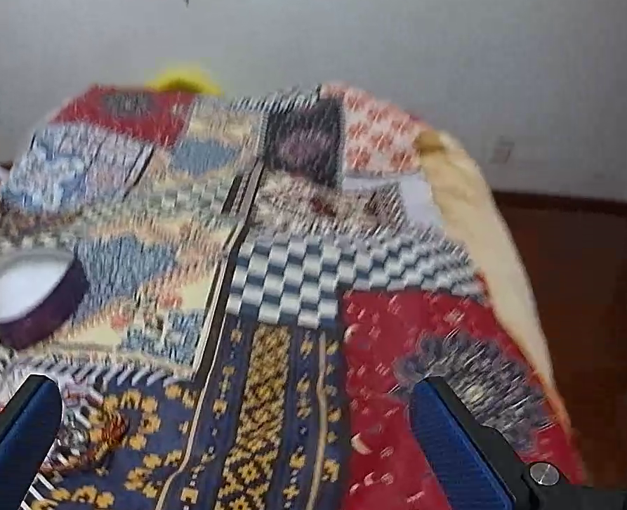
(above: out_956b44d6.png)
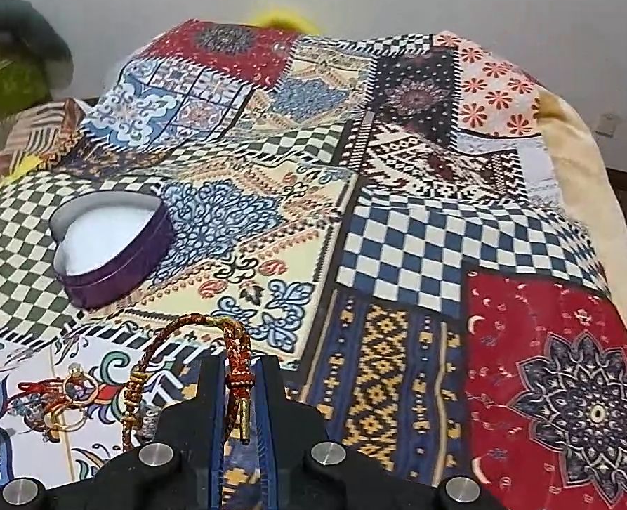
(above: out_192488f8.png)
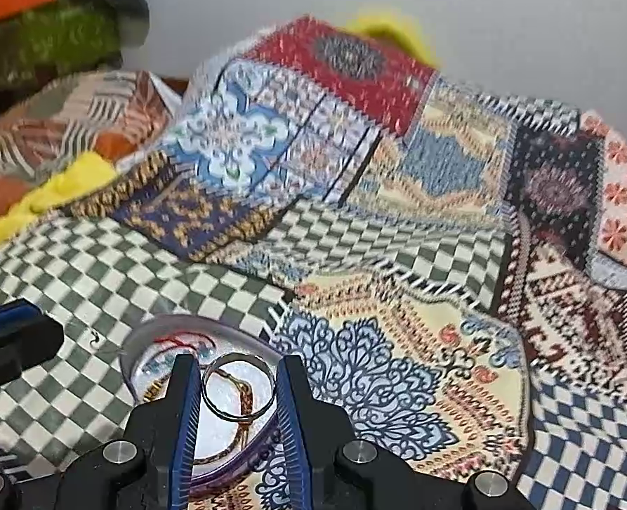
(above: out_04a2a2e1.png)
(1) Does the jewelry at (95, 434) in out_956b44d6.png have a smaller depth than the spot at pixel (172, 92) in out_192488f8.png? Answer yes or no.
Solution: Yes
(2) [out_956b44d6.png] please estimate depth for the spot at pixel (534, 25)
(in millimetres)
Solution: 1312 mm
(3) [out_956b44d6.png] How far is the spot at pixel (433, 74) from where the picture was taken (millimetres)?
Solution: 1437 mm
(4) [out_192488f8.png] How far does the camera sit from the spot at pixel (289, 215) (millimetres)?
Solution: 316 mm
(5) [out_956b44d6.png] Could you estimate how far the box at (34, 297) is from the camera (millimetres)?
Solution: 307 mm
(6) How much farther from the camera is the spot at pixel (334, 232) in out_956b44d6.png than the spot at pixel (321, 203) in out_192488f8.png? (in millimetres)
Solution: 138 mm
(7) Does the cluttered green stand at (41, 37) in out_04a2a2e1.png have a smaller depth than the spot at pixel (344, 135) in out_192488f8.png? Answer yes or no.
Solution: No
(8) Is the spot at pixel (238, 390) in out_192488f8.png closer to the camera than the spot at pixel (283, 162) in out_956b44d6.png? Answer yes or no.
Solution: Yes
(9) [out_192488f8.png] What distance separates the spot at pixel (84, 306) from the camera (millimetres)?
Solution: 282 mm
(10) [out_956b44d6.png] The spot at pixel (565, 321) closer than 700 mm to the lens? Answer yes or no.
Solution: No
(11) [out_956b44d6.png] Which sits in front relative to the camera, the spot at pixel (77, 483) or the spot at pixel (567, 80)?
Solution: The spot at pixel (77, 483)
